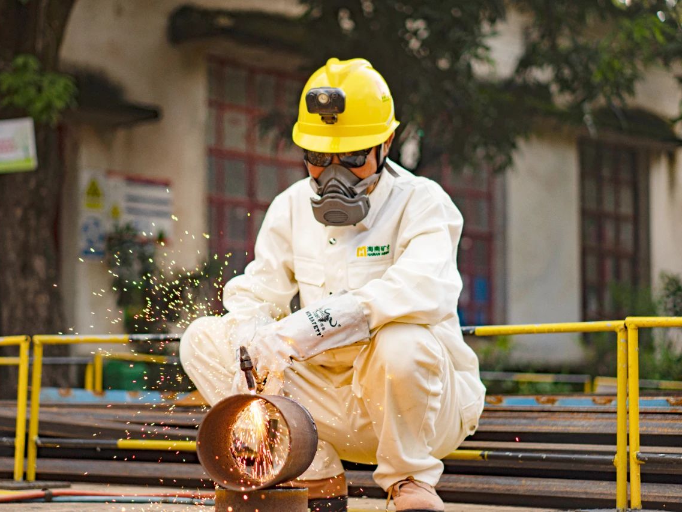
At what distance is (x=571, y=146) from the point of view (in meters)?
37.5

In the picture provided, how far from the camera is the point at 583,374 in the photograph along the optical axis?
30.6 meters

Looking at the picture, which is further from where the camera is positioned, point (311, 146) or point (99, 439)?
point (99, 439)

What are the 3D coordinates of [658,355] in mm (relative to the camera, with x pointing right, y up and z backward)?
(3992, -1243, -29408)

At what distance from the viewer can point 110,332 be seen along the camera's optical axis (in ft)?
85.2

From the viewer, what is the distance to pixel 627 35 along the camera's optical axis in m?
23.9

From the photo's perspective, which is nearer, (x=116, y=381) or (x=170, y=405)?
(x=170, y=405)

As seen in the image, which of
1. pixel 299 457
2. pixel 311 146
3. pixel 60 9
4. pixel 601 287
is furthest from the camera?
pixel 601 287

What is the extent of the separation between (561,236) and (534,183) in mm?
1231

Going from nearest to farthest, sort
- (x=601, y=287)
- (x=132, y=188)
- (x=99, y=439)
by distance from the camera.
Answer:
(x=99, y=439), (x=132, y=188), (x=601, y=287)

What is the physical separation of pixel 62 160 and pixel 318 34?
3110 mm

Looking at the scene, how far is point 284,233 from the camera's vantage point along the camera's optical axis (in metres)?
8.73

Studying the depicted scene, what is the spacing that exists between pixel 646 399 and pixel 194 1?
54.8ft

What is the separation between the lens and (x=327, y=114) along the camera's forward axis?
8.14 m

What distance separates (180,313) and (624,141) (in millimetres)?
15477

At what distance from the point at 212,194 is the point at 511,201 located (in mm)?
9119

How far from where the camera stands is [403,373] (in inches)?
296

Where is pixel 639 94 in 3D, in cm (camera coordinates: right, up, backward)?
(506, 273, -3969)

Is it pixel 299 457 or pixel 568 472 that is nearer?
pixel 299 457

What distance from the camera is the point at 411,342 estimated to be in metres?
7.56

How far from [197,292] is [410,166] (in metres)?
3.02

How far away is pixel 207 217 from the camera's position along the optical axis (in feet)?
89.7

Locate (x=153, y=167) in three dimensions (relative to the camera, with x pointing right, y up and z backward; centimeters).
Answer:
(-211, 99, -2637)
